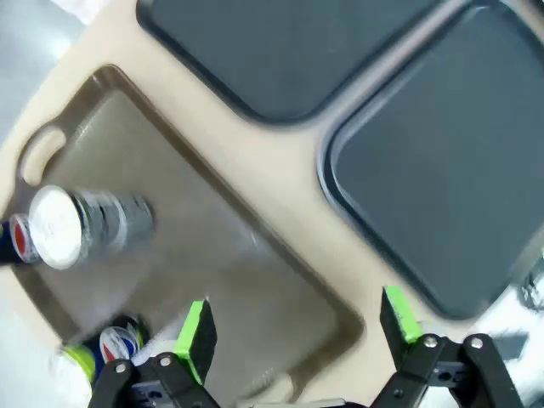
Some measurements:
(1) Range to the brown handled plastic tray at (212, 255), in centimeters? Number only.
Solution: 28.4
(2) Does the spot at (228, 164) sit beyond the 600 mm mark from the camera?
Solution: No.
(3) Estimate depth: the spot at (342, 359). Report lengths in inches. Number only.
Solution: 11.1
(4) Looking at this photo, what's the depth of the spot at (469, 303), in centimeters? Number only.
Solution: 26.5
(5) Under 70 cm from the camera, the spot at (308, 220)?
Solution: Yes.
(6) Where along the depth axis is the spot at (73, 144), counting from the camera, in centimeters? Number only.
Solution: 29.3
